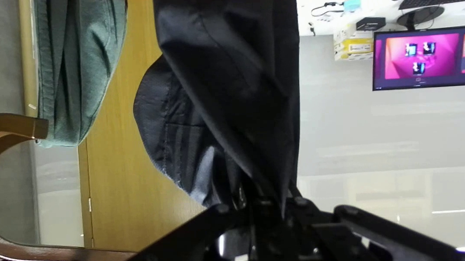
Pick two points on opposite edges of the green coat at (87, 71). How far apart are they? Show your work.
True size ~ 9.4 cm
Endpoints: (38, 71), (114, 71)
Apparent size = 114 - 38 = 76 px
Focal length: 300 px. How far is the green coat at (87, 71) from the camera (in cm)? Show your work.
Depth = focal length * true size / apparent size = 300 * 9.4 / 76 = 37.1 cm
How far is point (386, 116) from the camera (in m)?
2.247
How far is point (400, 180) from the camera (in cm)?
227.2
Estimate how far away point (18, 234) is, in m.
2.014
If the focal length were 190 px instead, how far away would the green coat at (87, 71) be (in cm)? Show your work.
Depth = focal length * true size / apparent size = 190 * 9.4 / 76 = 23.5 cm
